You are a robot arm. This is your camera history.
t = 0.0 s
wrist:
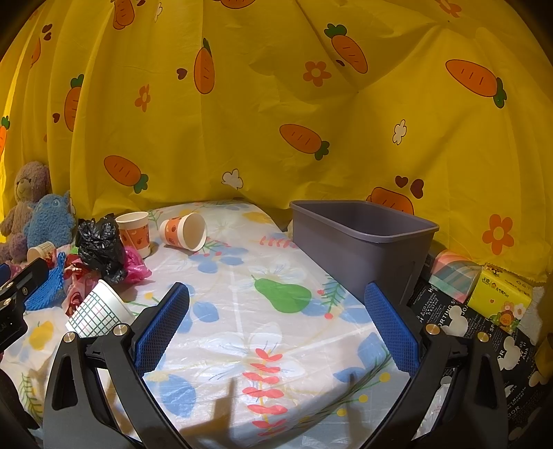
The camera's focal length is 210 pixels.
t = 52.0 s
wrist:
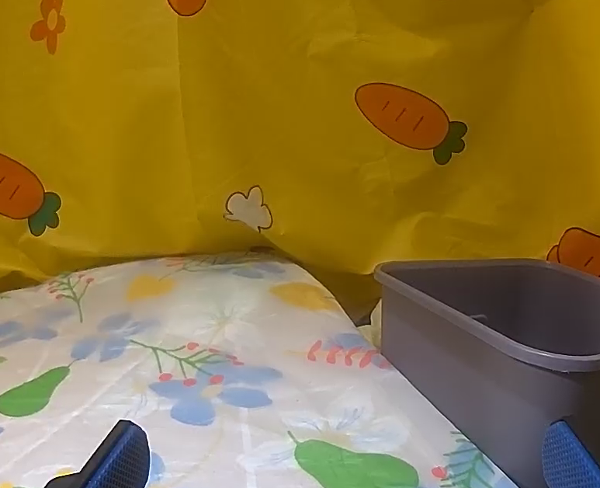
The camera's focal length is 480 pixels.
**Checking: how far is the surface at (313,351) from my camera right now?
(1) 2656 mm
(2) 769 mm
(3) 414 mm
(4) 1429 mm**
(3)

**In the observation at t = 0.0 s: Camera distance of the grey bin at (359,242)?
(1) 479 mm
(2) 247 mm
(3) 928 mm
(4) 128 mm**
(2)

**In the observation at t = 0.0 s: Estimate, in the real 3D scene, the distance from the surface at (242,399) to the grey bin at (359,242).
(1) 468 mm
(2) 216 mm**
(2)

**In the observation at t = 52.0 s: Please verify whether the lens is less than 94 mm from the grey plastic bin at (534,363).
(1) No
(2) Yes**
(1)

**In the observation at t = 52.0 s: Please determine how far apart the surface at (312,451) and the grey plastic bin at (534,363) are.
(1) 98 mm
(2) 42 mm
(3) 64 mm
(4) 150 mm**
(4)

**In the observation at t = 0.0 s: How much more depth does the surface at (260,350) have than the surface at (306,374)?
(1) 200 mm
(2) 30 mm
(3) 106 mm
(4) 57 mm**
(2)

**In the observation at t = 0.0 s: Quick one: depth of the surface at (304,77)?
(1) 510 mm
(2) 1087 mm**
(1)

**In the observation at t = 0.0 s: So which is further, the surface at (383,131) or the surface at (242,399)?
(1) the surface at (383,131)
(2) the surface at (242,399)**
(1)

